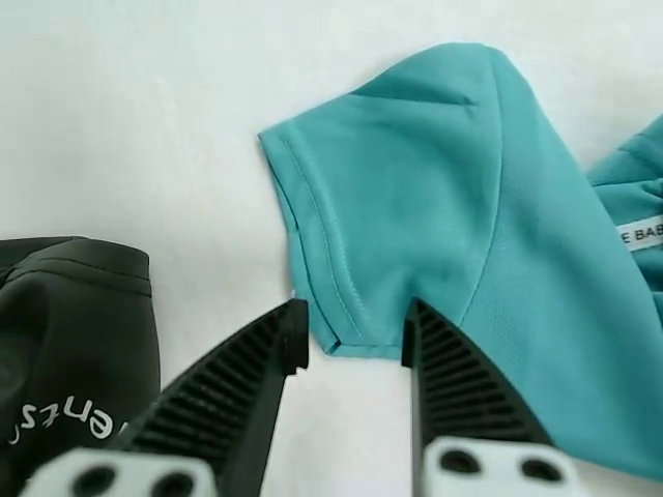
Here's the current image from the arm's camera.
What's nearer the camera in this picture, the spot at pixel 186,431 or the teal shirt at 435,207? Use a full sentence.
Looking at the spot at pixel 186,431 and the teal shirt at 435,207, the camera sits closer to the spot at pixel 186,431.
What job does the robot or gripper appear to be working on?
Handling clothes, perhaps folding or sorting them
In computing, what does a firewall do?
It monitors and filters network traffic to block unwanted connections.
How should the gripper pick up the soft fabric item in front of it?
Pinch an edge gently and lift slowly
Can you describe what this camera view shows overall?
A teal garment with stitched seams lies on a white surface, with a small printed label visible at the right. Part of a black fabric item with white lettering is at the left. Two dark, ridged gripper fingers reach in from the bottom.
